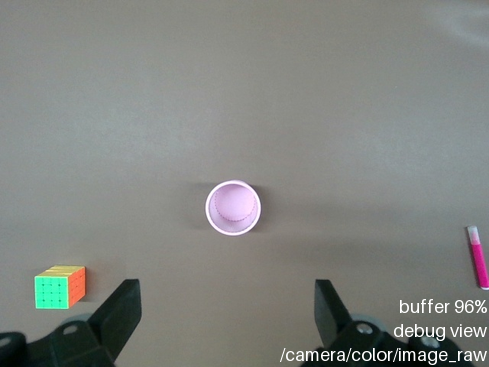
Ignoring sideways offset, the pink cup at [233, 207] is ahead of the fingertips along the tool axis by 41.4 cm.
